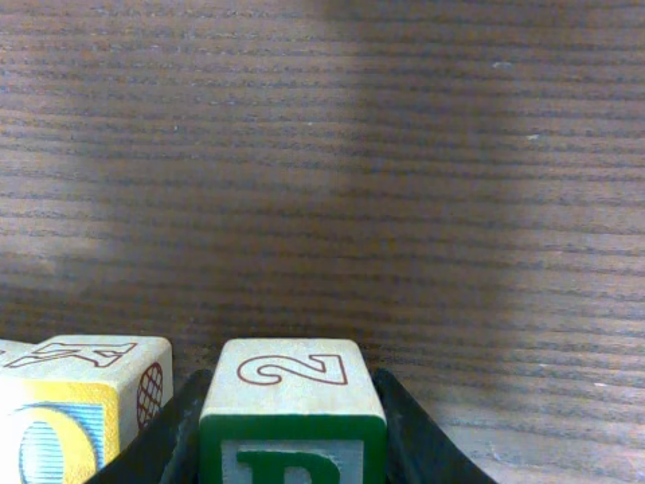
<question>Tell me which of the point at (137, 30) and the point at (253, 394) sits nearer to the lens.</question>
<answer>The point at (253, 394).</answer>
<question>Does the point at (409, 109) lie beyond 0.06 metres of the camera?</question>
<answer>Yes.</answer>
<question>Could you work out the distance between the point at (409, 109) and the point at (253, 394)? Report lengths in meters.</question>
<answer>0.069 metres.</answer>
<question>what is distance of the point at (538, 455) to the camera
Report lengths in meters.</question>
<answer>0.105 metres.</answer>
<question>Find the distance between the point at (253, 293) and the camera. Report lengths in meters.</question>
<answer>0.102 metres.</answer>
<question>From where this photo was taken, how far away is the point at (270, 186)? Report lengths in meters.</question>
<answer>0.100 metres.</answer>
